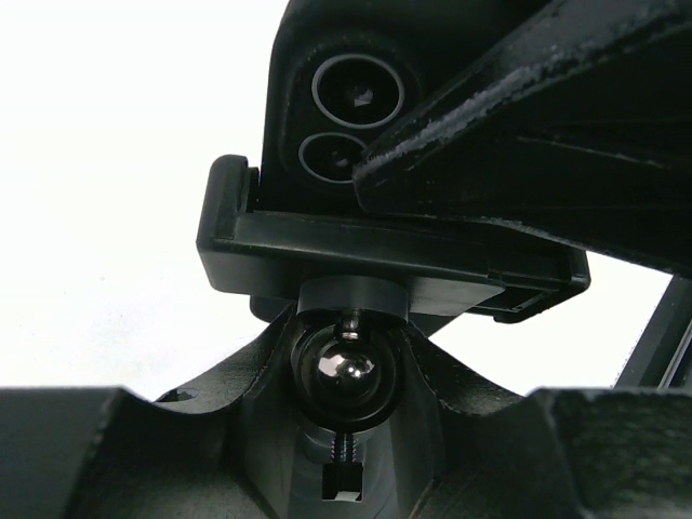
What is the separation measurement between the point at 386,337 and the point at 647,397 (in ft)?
0.241

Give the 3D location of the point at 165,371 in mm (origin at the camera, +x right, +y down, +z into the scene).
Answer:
(-110, 63, 255)

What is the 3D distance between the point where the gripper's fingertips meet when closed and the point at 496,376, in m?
0.177

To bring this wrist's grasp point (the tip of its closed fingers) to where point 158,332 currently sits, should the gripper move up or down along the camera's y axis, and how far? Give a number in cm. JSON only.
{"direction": "down", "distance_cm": 2.4}

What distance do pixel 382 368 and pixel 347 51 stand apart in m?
0.061

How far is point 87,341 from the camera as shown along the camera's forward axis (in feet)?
0.835

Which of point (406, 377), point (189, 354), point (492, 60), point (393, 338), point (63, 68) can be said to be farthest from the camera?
point (63, 68)

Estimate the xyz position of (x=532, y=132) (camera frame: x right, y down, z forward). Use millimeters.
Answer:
(27, -19, 61)

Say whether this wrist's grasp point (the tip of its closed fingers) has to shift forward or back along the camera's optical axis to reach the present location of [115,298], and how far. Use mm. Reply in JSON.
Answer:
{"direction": "forward", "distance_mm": 117}

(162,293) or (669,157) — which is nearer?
(669,157)

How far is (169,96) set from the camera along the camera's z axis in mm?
329

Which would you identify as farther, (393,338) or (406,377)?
(393,338)

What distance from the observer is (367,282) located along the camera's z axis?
0.103 meters

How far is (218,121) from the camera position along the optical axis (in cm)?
32.7

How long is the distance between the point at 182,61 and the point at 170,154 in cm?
9.2

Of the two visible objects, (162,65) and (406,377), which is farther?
(162,65)

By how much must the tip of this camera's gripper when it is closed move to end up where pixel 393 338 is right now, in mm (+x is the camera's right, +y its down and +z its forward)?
(13, 1, -43)

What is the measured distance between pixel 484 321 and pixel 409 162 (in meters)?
0.248

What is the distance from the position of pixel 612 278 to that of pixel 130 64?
16.35 inches

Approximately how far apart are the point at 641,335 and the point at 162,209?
35.9 cm

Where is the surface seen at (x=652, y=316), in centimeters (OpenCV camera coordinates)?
(23.1, 3.8, 31.9)

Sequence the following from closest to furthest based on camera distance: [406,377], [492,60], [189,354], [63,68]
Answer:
[492,60] → [406,377] → [189,354] → [63,68]

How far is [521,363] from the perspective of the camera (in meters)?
0.289

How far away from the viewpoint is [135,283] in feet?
0.891

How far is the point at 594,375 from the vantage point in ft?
0.962

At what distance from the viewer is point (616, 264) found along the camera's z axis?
0.330 m

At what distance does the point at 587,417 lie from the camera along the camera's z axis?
0.107 feet
